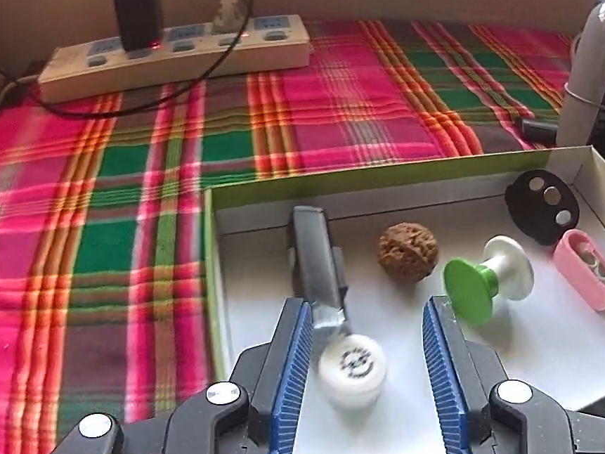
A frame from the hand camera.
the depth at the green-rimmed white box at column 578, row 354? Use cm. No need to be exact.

19

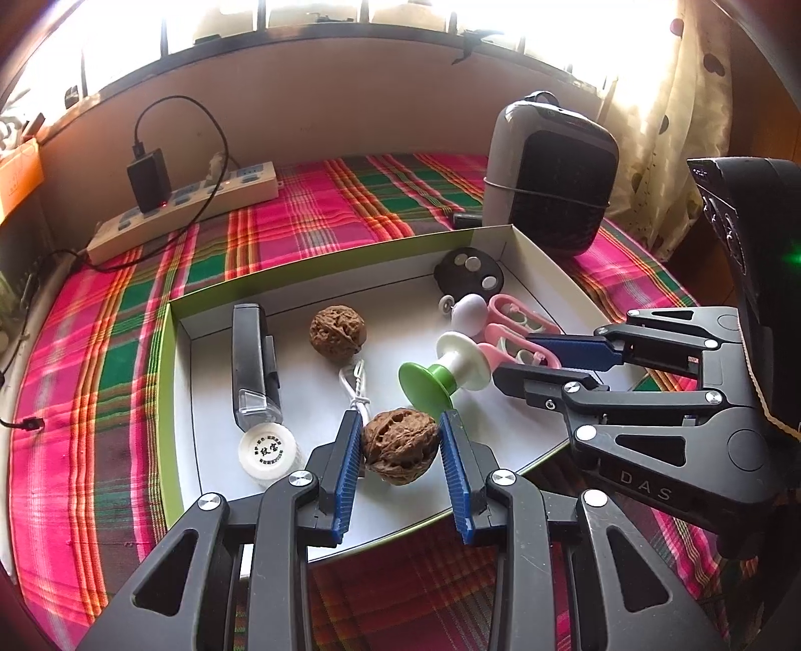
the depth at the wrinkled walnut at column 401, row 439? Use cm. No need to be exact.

10

